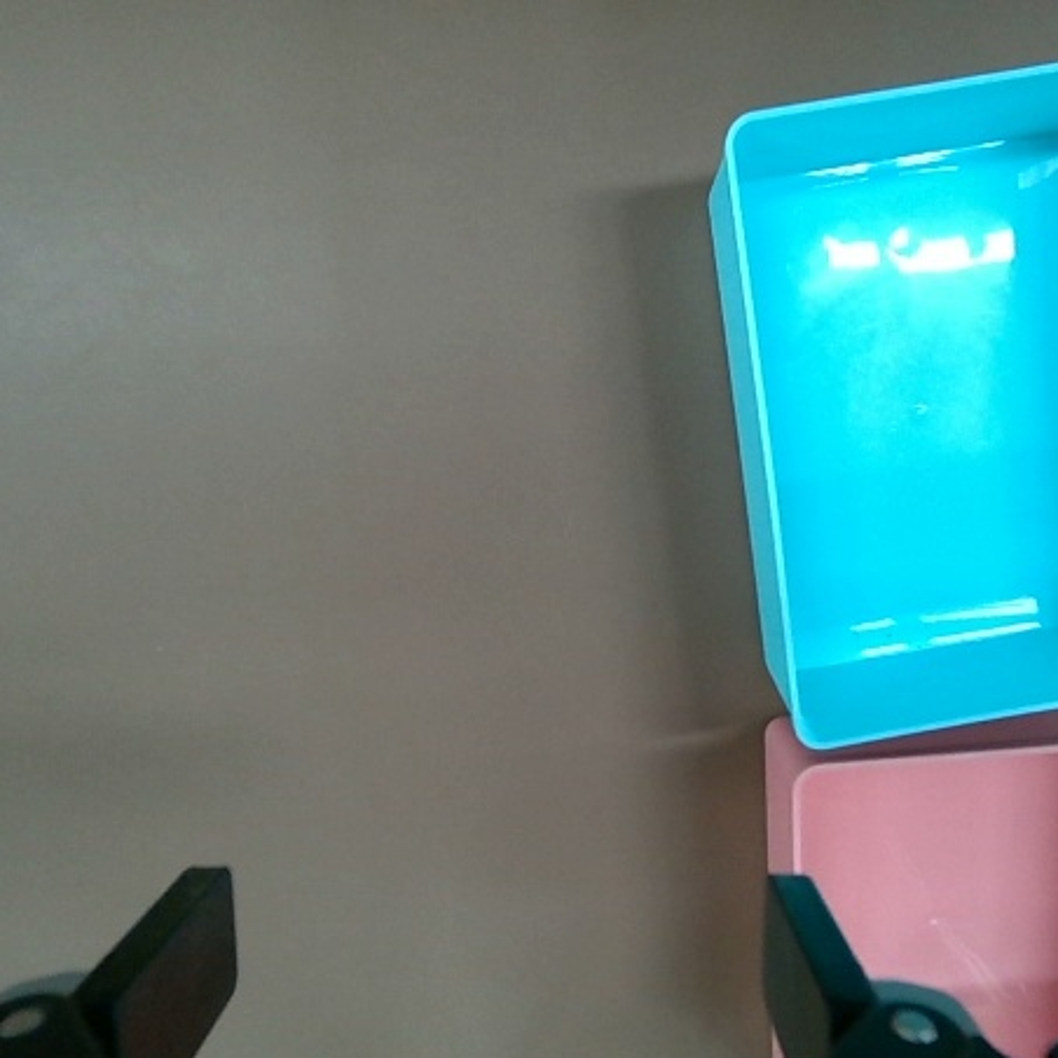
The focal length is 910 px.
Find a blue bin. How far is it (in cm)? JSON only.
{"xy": [974, 268], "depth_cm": 53.3}
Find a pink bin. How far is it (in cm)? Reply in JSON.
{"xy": [1026, 867], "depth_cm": 59.3}
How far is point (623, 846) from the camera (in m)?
0.58
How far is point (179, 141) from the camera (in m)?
0.51
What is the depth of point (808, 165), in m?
0.51
